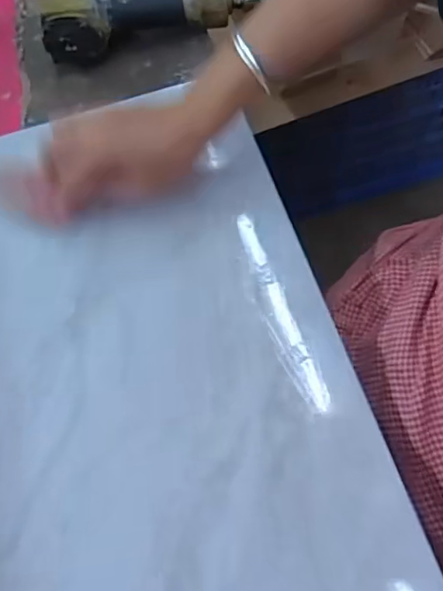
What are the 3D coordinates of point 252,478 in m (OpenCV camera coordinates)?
(0.021, 0.111, 0.389)

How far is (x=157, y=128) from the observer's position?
0.394 meters

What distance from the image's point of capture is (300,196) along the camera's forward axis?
110.6 centimetres

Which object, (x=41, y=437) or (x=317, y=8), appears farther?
(x=41, y=437)

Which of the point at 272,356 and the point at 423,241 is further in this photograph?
the point at 423,241

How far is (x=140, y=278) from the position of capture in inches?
16.63

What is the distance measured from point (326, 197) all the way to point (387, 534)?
858 mm

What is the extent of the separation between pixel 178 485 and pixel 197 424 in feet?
0.123

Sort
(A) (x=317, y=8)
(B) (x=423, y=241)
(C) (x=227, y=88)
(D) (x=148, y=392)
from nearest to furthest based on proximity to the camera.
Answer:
(A) (x=317, y=8)
(C) (x=227, y=88)
(D) (x=148, y=392)
(B) (x=423, y=241)

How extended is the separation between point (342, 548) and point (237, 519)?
6.6 cm

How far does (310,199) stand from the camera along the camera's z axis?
112.6cm

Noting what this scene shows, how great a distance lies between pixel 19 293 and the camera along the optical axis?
43.4 centimetres

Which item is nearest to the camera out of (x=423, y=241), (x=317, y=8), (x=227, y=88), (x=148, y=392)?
(x=317, y=8)

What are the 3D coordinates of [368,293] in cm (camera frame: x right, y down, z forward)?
(13.2, -0.8, 47.8)

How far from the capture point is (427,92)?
874 mm

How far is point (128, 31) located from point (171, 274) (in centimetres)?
28.2

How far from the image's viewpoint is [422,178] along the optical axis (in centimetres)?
116.6

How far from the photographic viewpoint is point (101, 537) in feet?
1.256

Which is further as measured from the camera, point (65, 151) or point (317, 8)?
point (65, 151)

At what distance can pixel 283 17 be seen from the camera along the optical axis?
337 mm

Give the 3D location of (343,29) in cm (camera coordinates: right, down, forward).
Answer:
(8.8, -19.0, 33.7)

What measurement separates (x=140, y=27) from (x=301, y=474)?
17.19 inches

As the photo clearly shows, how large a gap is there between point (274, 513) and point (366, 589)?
0.064 metres
